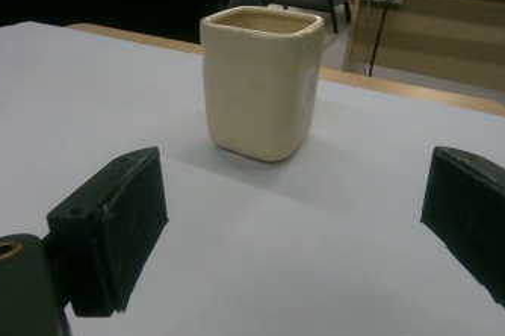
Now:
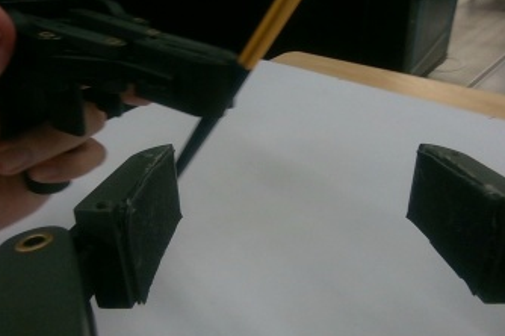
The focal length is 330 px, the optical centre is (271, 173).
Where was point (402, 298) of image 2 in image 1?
[115, 148]
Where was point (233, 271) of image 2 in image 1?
out of view
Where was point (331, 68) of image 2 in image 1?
[116, 36]
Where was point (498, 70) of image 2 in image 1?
hidden
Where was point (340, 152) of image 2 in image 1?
[98, 81]
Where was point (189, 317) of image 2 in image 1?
out of view
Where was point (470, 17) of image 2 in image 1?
hidden
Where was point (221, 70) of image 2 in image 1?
moved
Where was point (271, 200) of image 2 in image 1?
[24, 111]
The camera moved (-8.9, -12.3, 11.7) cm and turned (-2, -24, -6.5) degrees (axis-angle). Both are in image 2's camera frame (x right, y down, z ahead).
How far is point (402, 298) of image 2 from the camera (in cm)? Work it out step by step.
Same point in image 1: (115, 148)
Lens distortion: small
With the camera's turn undone = (115, 148) rotated by (2, 24, 6.5) degrees = (267, 131)
Shift in y = 131 - 298 = -167 px
Pixels from centre = 131 - 173 = -42 px
Depth = (focal length × move down - pixels from centre × move ahead) / shift = (330 × (-12.3) - (-42) × 11.7) / (-167) = (-4059 - (-491.4)) / (-167) = -3567.6 / (-167) = 21.4 cm
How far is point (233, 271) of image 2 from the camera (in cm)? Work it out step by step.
Same point in image 1: out of view, so can't triangulate
Depth ≈ 24.4 cm
